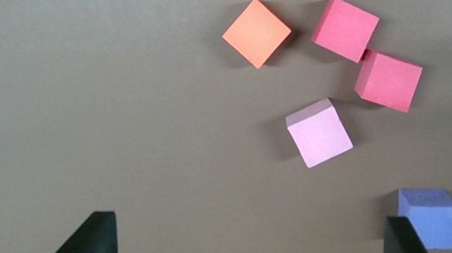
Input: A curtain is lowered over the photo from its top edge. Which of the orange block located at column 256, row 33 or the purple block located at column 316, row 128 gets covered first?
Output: The orange block
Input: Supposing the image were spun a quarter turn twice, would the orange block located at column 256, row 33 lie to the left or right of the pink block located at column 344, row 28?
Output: Right
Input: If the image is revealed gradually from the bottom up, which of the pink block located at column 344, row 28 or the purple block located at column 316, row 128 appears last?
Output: The pink block
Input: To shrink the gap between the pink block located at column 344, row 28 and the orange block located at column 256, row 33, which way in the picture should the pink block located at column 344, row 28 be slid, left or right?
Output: Left
